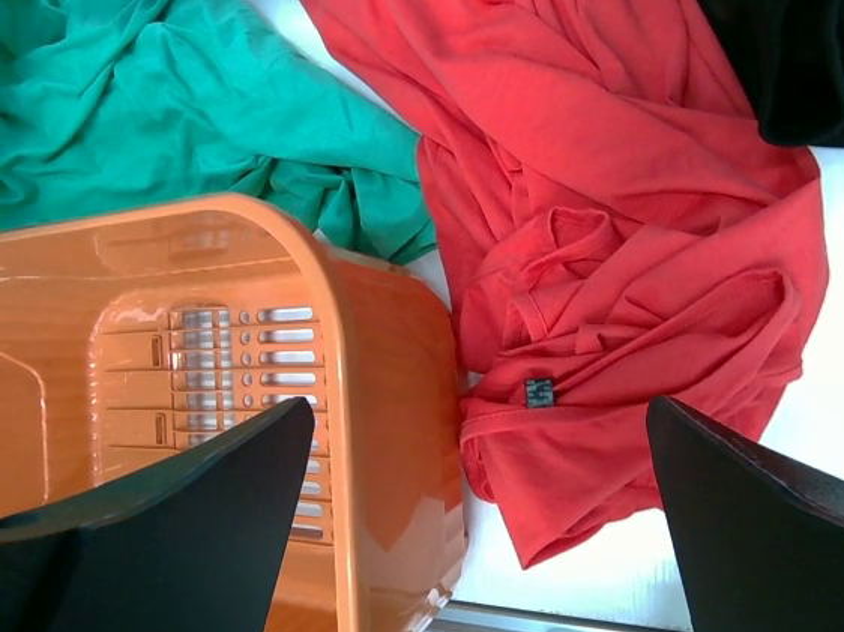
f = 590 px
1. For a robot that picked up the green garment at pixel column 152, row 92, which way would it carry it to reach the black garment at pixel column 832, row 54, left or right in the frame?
Right
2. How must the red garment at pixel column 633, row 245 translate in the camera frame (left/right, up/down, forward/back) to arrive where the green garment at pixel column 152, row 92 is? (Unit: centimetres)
32.1 cm to the left, then 13.6 cm up, then 13.0 cm forward
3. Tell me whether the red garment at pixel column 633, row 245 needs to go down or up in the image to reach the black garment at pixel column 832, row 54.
Up
